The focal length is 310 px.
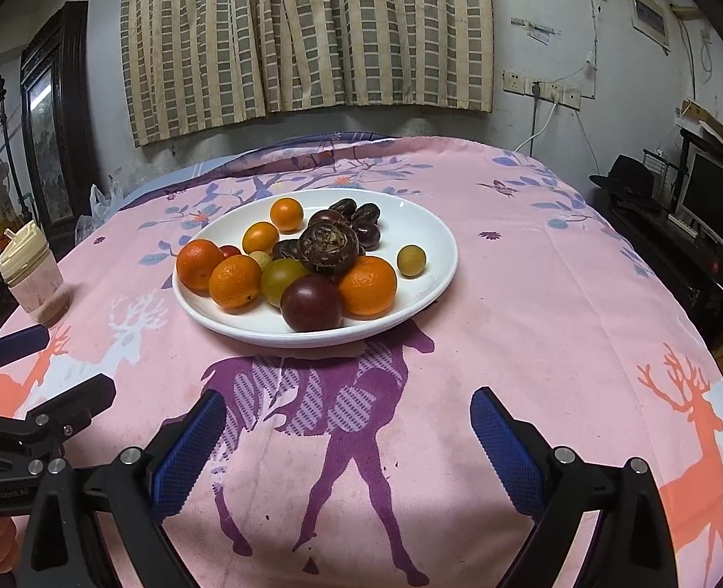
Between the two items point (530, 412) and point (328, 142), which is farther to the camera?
point (328, 142)

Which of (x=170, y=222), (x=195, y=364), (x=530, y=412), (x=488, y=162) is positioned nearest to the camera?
(x=530, y=412)

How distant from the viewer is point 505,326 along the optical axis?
0.214m

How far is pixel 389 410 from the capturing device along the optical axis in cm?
16.9

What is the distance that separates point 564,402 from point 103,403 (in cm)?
26.0

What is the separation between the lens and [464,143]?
1.897 ft

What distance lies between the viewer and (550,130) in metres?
0.886

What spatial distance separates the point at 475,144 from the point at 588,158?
2.564 feet

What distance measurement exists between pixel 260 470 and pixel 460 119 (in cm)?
115.6

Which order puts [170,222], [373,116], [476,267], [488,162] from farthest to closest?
[373,116] > [488,162] > [170,222] > [476,267]

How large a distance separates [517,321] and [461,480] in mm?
133

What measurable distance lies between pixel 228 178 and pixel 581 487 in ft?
2.035

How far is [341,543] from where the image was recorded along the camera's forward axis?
0.357 ft

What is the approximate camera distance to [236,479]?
0.135m

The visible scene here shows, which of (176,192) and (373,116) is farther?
(373,116)

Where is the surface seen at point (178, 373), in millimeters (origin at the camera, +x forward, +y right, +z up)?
(191, -134, -58)

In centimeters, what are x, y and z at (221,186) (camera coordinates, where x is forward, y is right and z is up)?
(49.0, -25.0, 19.6)

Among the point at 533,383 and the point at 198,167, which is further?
the point at 198,167

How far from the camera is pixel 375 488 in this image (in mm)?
132

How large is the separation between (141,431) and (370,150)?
593mm

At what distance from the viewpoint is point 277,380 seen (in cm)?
18.8

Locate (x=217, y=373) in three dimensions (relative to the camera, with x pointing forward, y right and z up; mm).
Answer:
(192, -100, -55)

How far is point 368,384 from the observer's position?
0.599 feet
